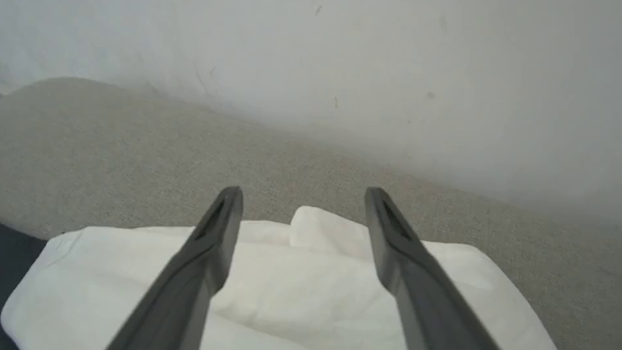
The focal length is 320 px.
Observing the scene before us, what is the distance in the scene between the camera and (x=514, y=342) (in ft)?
0.69

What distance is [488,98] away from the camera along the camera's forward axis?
367 mm

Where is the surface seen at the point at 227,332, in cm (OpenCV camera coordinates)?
(-5.4, 10.1, 21.1)

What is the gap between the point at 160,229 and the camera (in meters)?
0.29

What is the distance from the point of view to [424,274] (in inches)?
2.99

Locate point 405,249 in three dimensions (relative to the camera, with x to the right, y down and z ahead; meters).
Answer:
(0.024, 0.019, 0.083)

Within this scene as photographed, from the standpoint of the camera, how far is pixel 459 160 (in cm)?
44.3

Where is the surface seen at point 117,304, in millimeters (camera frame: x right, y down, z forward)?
(-138, 92, 230)

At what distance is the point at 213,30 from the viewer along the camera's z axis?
1.576ft

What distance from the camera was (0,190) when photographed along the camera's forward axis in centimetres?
34.4

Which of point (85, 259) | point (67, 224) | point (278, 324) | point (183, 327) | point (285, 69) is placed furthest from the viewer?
point (285, 69)

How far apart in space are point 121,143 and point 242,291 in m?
0.28

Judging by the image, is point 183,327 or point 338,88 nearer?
point 183,327

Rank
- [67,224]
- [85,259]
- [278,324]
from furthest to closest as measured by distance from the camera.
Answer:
[67,224] > [85,259] > [278,324]

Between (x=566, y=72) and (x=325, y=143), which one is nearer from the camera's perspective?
(x=566, y=72)

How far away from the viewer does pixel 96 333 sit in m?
0.22

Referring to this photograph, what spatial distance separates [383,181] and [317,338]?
19.4 centimetres

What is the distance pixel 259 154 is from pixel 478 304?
266 mm

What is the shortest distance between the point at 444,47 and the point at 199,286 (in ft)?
1.20

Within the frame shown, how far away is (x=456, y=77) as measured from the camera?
368 mm

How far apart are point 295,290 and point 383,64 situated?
0.29 metres

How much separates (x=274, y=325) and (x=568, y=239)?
288 millimetres

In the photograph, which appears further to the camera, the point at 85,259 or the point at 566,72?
the point at 566,72
